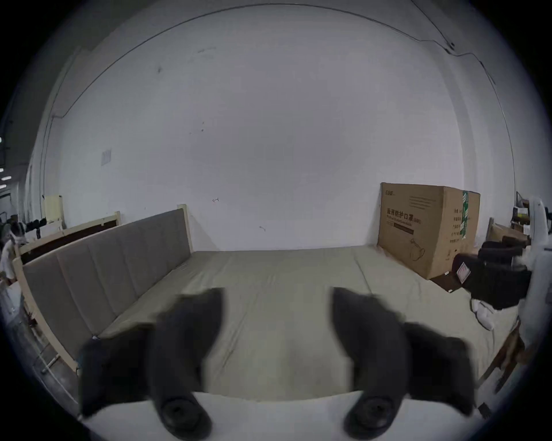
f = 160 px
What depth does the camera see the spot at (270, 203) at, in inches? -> 44.5 inches
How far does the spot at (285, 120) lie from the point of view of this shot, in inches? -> 39.6 inches
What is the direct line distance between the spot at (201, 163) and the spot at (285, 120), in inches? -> 26.8 inches
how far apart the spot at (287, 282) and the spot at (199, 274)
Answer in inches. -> 19.6 inches
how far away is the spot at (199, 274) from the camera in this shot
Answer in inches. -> 33.1 inches
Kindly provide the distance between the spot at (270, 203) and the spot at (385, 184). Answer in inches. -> 34.7 inches
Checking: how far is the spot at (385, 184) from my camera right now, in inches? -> 41.0 inches
